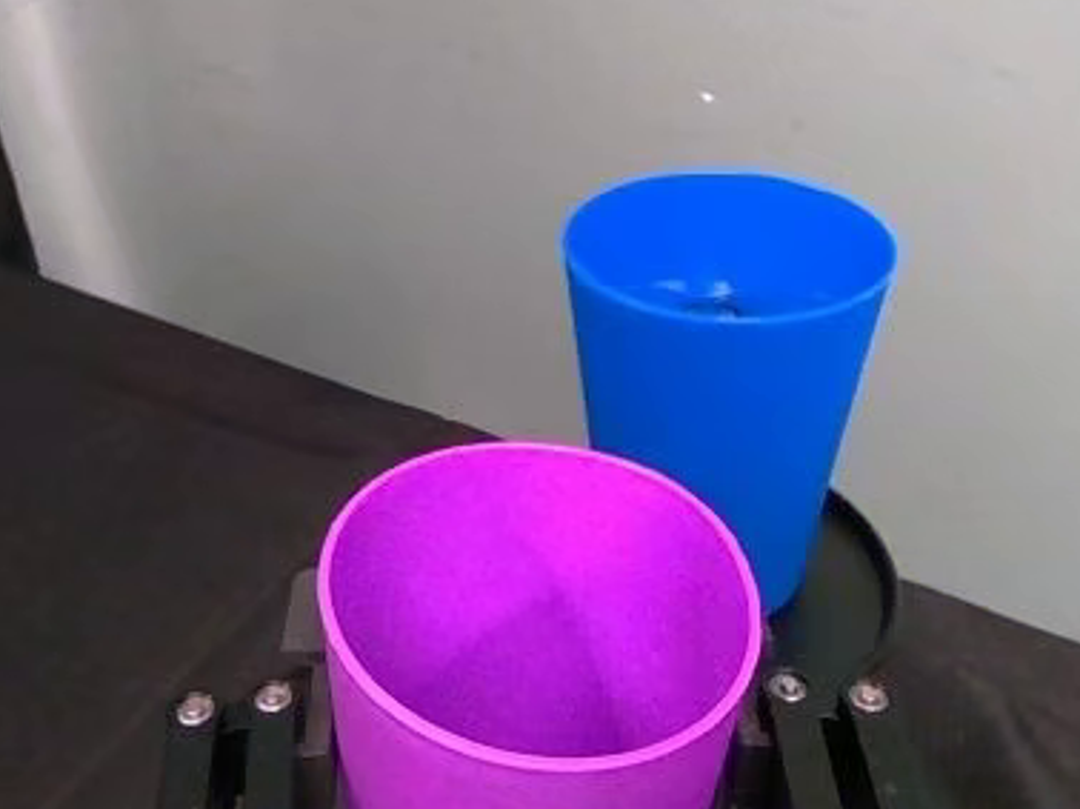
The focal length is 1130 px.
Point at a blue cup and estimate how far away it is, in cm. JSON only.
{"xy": [727, 341], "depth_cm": 19.1}
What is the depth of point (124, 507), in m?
0.422
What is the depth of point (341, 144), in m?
0.824
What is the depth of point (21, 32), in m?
0.953
